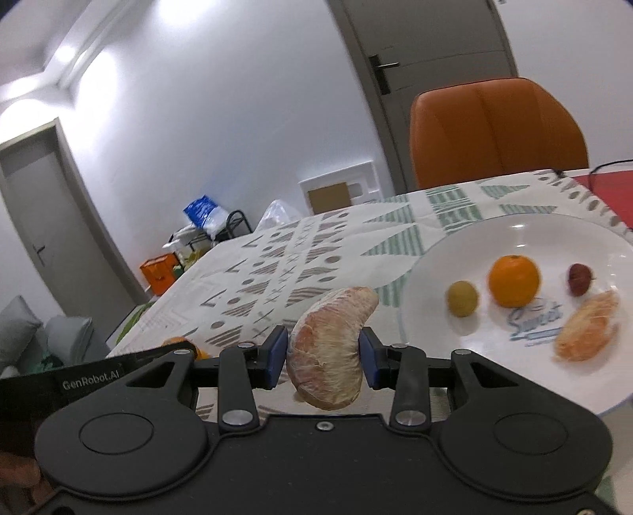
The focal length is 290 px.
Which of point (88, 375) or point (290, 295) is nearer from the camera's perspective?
point (88, 375)

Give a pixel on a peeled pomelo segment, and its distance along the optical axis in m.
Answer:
(330, 344), 0.118 m

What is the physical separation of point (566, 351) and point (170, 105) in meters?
2.21

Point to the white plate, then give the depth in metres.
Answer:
(514, 233), 0.228 metres

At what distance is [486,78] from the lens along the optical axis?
3.858 ft

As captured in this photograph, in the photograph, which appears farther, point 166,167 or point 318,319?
point 166,167

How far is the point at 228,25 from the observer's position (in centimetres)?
127.2

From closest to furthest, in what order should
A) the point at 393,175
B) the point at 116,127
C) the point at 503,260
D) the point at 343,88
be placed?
the point at 503,260, the point at 343,88, the point at 393,175, the point at 116,127

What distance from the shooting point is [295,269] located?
37.5cm

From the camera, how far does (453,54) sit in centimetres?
115.4

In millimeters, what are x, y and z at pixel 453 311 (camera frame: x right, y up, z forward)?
(96, -37, 204)

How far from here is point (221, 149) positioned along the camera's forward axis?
1.74 metres

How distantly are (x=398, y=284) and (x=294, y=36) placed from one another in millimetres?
1630

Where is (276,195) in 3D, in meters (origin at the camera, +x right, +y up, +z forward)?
(-0.309, 0.424, 1.832)

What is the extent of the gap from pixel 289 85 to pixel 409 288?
5.313 feet

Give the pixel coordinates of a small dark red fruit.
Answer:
[580, 279]

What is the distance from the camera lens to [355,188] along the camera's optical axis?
1670mm

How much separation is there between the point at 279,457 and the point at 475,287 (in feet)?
0.65

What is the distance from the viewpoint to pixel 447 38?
1.11 meters

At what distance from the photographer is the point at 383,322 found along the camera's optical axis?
9.44 inches

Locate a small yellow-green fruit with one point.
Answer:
[462,298]
